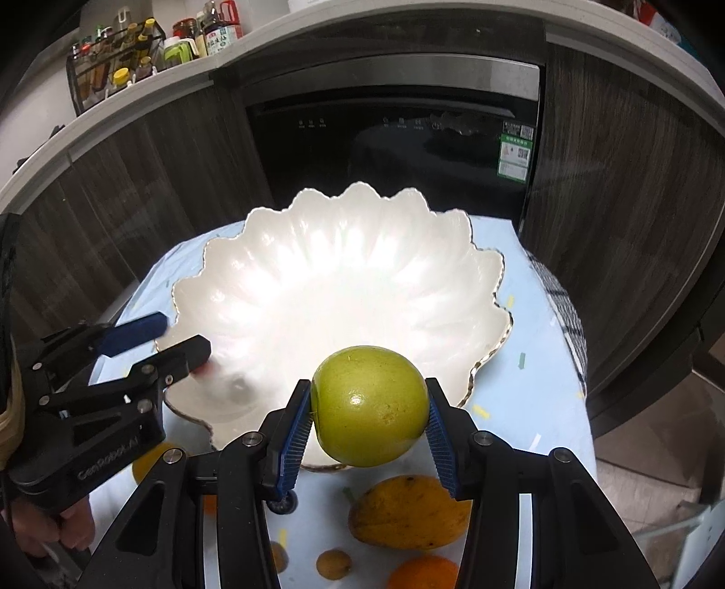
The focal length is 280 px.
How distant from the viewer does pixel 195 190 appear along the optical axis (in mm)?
511

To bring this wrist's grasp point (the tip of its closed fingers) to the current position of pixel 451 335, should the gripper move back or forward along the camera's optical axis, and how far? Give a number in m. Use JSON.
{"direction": "forward", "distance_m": 0.082}

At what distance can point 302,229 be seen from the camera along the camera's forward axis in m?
0.300

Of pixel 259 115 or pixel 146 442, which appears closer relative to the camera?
pixel 146 442

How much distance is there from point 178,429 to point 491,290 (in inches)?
11.56

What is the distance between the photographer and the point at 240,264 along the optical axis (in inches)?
10.98

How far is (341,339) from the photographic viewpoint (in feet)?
0.791

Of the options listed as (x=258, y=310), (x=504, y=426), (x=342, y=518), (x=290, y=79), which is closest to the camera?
(x=342, y=518)

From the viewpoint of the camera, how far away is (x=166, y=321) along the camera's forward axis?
0.557 ft

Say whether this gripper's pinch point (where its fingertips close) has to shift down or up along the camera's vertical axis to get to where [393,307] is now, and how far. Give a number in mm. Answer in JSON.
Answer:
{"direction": "up", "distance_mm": 41}

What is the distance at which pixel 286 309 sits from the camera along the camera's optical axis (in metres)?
0.271

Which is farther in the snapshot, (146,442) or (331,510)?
(331,510)

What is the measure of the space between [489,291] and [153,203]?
63.4cm

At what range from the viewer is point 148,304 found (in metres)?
0.310

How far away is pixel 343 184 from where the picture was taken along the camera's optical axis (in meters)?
0.517

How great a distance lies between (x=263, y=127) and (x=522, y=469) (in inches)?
27.21

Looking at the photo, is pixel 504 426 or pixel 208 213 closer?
pixel 504 426

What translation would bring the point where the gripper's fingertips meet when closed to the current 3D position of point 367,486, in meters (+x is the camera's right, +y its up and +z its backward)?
(-0.001, -0.083, -0.036)

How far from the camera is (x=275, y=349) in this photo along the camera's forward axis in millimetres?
241

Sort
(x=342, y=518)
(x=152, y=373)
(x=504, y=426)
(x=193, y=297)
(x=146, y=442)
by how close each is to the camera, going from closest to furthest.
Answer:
(x=146, y=442), (x=152, y=373), (x=342, y=518), (x=504, y=426), (x=193, y=297)

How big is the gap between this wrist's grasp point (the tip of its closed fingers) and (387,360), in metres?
0.038

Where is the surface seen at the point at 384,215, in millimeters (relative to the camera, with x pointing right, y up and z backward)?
(18, 103, -285)

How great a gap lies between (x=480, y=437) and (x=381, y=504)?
0.095 m

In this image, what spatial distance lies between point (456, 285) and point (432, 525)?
0.184m

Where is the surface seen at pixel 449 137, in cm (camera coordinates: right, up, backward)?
(12.0, 25.4, -33.6)

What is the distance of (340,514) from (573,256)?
45.3 cm

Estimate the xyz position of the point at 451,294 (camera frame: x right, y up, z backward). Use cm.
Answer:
(7.3, 1.5, -23.3)
